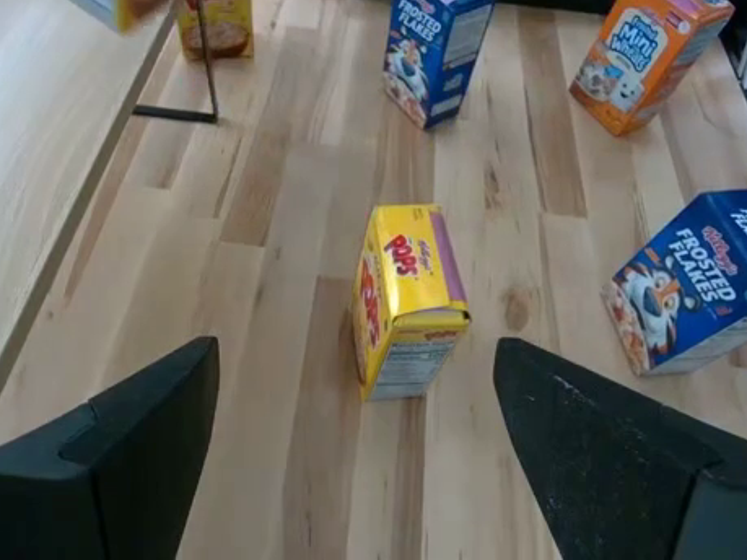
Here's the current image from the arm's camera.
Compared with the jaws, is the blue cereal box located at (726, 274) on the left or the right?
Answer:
The blue cereal box located at (726, 274)? right.
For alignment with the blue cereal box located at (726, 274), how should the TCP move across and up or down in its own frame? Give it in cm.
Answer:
It's 22.2 cm to the right and 4.7 cm down in the gripper's frame.
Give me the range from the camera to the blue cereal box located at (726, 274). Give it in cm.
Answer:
I'd say 29.6 cm.
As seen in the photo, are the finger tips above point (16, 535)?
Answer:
Yes.
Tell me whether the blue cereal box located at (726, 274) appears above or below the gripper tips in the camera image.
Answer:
In the camera image, the blue cereal box located at (726, 274) is above the gripper tips.
